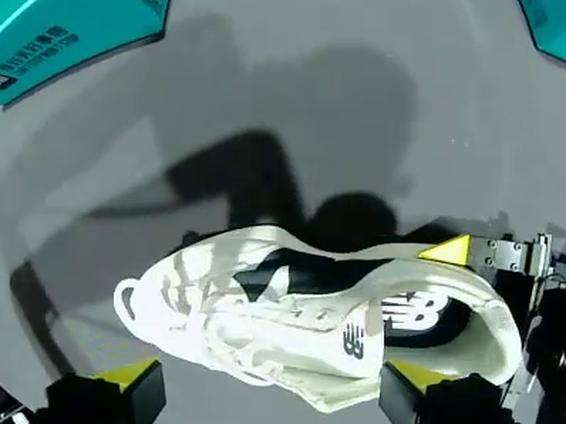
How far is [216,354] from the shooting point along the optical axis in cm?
18.4

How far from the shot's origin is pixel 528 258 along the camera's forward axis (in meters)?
0.157

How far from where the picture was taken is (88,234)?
0.966 ft

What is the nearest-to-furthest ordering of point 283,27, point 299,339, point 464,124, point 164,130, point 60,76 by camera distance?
point 299,339, point 464,124, point 283,27, point 164,130, point 60,76

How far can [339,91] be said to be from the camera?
0.240 meters

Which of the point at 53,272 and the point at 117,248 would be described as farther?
the point at 53,272

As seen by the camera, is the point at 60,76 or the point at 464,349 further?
the point at 60,76

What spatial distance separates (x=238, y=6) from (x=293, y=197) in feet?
0.682

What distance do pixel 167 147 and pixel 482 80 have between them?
30.3 cm

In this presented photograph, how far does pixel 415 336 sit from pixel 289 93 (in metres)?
0.221

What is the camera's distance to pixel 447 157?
0.737ft

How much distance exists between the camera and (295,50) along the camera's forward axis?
246 mm

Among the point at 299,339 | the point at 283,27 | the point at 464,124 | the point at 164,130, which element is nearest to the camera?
the point at 299,339

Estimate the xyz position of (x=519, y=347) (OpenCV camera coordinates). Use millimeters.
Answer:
(138, 72, 120)

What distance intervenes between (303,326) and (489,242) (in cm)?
13.6

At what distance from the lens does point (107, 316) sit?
11.58 inches

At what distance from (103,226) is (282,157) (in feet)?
0.684

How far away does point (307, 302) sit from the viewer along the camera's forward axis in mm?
170

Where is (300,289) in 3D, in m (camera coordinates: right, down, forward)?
(0.011, 0.048, 0.182)

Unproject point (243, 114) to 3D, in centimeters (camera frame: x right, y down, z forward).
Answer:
(-3.4, -8.7, 25.6)

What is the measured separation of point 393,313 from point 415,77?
198mm

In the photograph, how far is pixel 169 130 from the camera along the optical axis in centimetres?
27.0

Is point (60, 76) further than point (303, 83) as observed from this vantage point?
Yes
